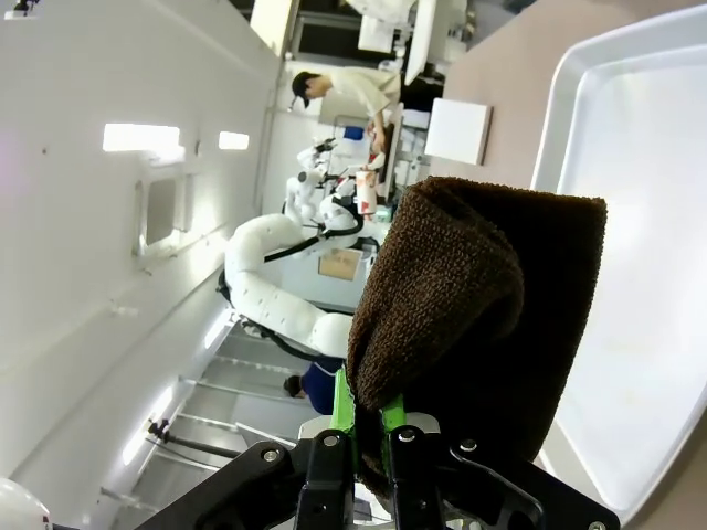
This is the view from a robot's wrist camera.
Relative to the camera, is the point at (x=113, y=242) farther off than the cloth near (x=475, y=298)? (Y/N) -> Y
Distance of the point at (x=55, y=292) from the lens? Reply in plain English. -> 5.9 ft.
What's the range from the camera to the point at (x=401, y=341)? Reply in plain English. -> The point at (x=401, y=341) sits about 0.4 ft away.
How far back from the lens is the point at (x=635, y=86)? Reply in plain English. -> The depth is 0.8 ft.
